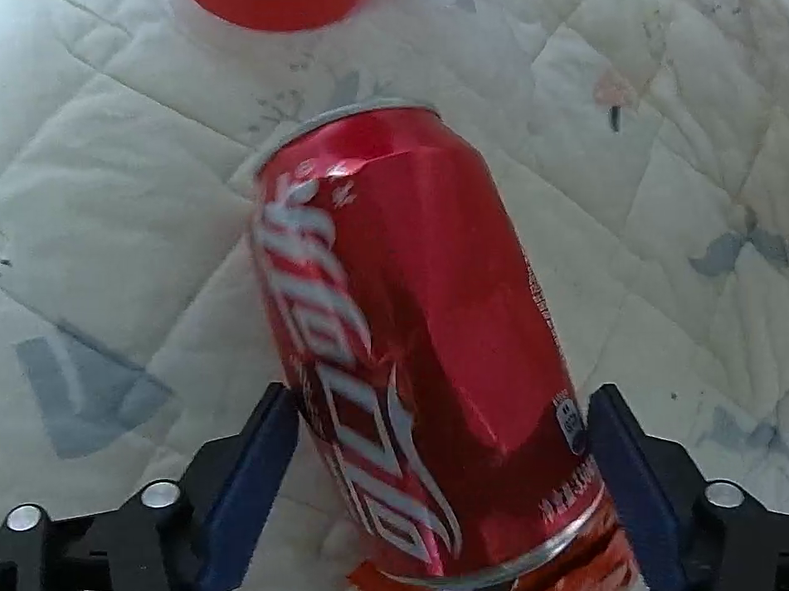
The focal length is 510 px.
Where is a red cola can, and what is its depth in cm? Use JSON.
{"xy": [422, 361], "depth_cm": 10.3}
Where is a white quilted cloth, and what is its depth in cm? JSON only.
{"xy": [17, 302], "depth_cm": 11.3}
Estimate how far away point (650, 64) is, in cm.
23.4
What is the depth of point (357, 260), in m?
0.104
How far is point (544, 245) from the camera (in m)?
0.197
